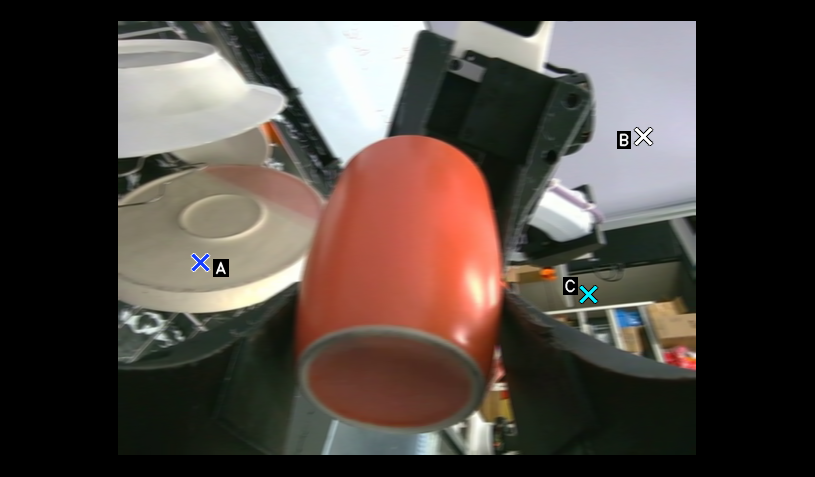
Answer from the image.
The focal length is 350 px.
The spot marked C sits 4193 mm from the camera.
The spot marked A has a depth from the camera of 282 mm.
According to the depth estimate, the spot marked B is 733 mm from the camera.
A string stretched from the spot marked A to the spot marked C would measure 4596 mm.
